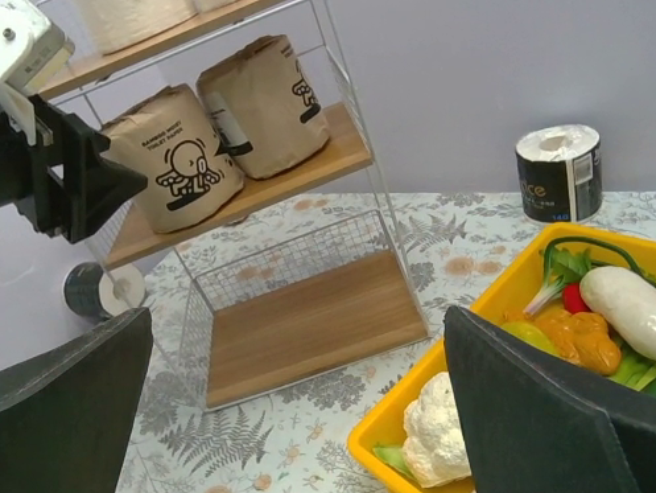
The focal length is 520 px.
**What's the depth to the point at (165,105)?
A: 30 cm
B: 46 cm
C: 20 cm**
B

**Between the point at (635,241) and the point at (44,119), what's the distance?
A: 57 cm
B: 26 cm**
A

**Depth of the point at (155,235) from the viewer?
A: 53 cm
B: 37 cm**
A

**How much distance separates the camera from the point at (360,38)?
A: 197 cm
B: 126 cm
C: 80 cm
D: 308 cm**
C

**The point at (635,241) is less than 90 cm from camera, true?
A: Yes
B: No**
A

